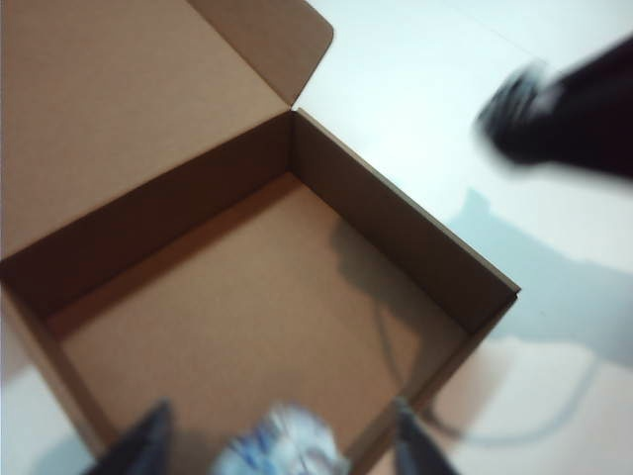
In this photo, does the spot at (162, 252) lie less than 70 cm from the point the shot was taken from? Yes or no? yes
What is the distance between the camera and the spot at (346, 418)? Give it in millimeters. 259 mm
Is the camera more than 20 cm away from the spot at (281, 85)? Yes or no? yes
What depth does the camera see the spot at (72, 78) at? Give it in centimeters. 28.1 cm
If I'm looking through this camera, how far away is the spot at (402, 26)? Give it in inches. 19.2 in
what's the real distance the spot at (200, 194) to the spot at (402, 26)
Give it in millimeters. 323 mm
